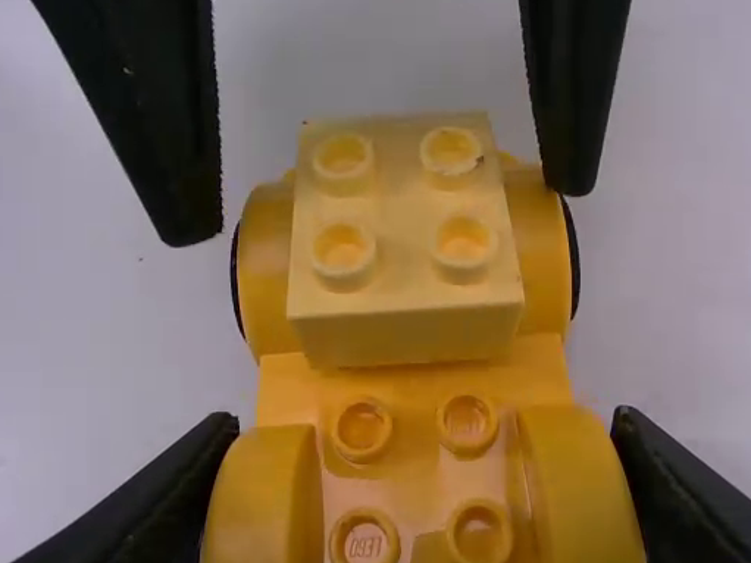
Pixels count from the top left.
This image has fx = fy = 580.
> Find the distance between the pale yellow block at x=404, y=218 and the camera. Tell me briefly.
About 85 millimeters.
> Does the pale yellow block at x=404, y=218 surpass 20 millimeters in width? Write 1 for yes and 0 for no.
1
